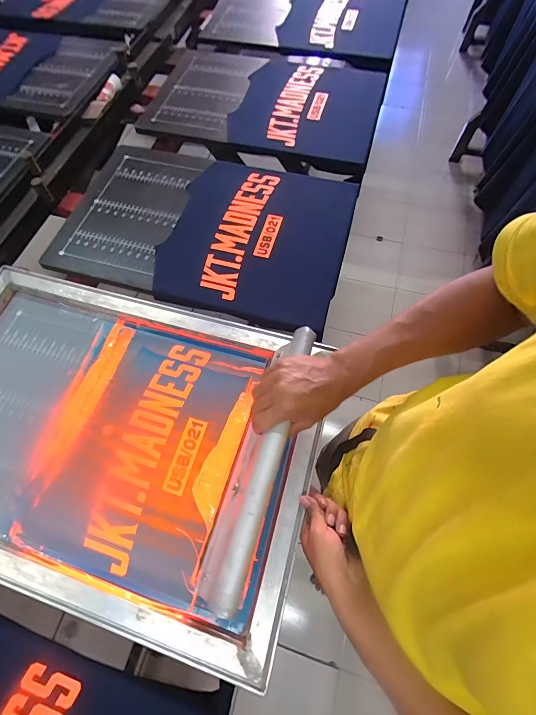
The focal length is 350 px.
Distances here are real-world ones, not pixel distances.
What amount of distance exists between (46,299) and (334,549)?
64.5 centimetres

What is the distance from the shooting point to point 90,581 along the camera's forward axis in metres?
0.425

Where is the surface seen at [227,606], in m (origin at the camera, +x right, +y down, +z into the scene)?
(-0.041, 0.240, 0.320)

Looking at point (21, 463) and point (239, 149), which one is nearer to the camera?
point (21, 463)

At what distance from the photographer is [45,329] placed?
1.994 ft

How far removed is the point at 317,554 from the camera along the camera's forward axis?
422mm

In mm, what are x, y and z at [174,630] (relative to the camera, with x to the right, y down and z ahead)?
(-116, 332, 397)

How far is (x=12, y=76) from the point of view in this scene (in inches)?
37.96

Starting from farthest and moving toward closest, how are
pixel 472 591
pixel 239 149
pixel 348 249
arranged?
pixel 348 249 > pixel 239 149 > pixel 472 591

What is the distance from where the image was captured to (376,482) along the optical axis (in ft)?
1.231

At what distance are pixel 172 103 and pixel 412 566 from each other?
1.120 meters

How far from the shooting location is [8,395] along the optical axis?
1.776ft

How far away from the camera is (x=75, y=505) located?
1.552ft

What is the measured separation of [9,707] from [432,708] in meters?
0.476

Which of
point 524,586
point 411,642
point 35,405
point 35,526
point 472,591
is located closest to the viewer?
point 524,586

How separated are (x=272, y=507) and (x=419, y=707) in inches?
9.47

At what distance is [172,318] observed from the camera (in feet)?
1.968

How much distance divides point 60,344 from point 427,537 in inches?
24.19

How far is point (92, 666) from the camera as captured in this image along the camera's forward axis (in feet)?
1.323

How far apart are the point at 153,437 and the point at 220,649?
0.938 ft

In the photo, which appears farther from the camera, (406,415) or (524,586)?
(406,415)

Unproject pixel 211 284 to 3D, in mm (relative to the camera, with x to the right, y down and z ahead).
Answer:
(-114, -140, 672)
